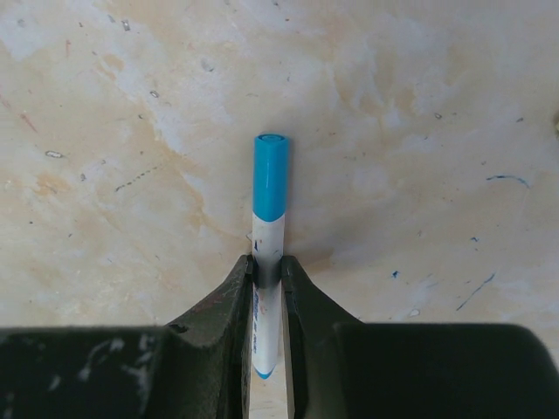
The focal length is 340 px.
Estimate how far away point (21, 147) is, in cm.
13.1
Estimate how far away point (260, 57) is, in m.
0.113
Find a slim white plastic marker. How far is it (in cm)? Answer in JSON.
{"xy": [271, 146], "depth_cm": 11.7}
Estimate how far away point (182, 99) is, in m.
0.120
